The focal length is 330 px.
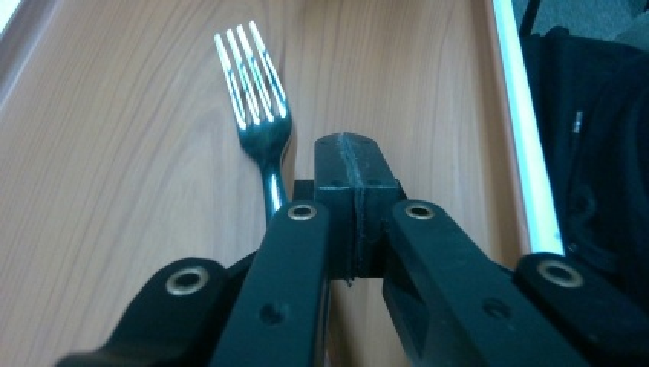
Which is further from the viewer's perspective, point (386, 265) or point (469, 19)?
point (469, 19)

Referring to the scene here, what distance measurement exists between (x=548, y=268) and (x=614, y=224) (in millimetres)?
134

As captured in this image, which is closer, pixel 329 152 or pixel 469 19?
pixel 329 152

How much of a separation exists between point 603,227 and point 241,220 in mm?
171

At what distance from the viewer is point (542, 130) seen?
0.195 m

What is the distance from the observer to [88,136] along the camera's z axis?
163 millimetres

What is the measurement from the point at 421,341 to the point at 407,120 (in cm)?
8.7

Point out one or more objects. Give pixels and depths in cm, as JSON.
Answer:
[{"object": "fork", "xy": [256, 92], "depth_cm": 15.2}]

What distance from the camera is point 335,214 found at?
0.085 m

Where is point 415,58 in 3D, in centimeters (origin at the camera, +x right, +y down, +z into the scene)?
(3.9, -5.4, 14.3)

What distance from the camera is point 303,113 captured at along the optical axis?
143 millimetres

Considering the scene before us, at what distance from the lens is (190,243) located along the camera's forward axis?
0.129 m

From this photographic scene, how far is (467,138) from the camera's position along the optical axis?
4.92 inches

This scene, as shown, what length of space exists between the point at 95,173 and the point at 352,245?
0.132 metres

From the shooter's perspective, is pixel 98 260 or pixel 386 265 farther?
pixel 98 260

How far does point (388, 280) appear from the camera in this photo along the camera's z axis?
8.6cm

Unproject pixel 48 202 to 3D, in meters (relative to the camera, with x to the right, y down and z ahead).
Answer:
(-0.127, 0.009, 0.151)

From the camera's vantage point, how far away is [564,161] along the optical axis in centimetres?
17.8
